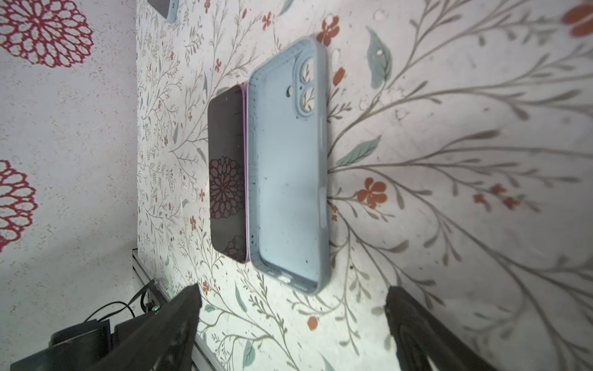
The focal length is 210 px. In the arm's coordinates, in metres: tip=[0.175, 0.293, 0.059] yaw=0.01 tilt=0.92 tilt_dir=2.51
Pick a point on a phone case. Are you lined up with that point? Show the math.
Phone case: at (287, 137)
Where the gripper would land if lowered straight down: (341, 273)
Error right in the image ≈ -0.042 m
Error up in the image ≈ 0.081 m
Image right, in the arm's axes = (cos(yaw), sin(yaw)) = (cos(0.01), sin(0.01)) = (1.000, 0.010)
Image up, in the arm's axes = (-sin(yaw), cos(yaw)) = (-0.010, 1.000)
Move = error right × image right + error up × image up = -0.042 × (1.000, 0.010) + 0.081 × (-0.010, 1.000) = (-0.043, 0.081) m
New position = tip + move = (0.175, 0.293) + (-0.043, 0.081) = (0.132, 0.374) m
Distance to move = √((-0.043)² + 0.081²) = 0.092 m
Lined up (within 0.02 m)? 0.092 ≥ 0.02, so no
